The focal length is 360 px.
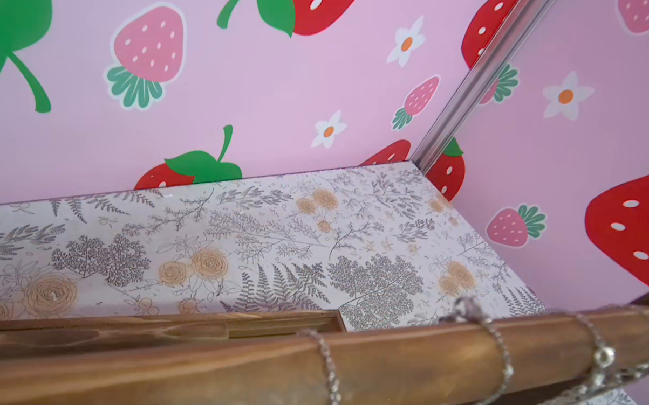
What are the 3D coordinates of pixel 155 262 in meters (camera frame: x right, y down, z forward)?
(-0.168, 0.055, 0.335)

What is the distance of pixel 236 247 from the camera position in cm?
38.7

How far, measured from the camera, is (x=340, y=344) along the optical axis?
6.9cm

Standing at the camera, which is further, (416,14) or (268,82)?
(416,14)

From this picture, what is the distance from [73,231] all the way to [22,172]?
2.89 inches

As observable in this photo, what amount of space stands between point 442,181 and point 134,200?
571 mm

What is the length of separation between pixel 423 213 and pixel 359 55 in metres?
0.244

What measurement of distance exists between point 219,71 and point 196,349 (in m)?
0.372

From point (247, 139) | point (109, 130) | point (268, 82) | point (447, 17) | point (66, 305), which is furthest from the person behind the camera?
point (447, 17)

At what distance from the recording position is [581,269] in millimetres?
596

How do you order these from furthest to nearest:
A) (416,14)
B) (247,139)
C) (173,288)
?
(416,14) > (247,139) > (173,288)

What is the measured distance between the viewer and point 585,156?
583 mm

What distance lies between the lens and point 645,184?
540 mm

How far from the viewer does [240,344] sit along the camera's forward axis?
6.1 centimetres

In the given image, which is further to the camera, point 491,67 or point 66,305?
point 491,67

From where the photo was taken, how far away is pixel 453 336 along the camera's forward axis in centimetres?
8.2

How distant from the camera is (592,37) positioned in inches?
22.32

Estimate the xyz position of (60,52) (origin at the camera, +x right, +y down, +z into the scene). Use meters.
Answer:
(-0.219, -0.116, 0.287)

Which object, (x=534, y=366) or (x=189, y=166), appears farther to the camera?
(x=189, y=166)

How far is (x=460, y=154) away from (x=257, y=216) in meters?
0.444

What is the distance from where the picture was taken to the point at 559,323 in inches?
4.08

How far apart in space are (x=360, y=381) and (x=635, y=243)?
0.636 metres

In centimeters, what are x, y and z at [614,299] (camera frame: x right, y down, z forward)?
(41.4, 13.6, 57.2)
